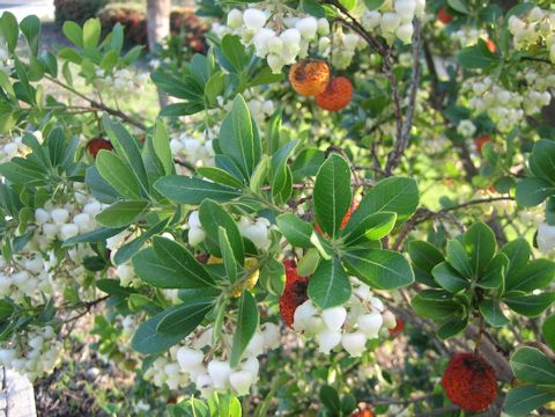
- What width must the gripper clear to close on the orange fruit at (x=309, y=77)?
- 1.8 cm
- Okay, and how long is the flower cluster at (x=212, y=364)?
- 4.6 cm
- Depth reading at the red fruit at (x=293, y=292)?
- 34.2 cm
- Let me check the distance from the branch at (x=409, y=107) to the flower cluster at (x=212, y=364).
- 22.6 cm
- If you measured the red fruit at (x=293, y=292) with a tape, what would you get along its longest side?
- 2.3 cm
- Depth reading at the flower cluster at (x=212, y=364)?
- 32.0 cm
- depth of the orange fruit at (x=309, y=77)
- 44.8 cm
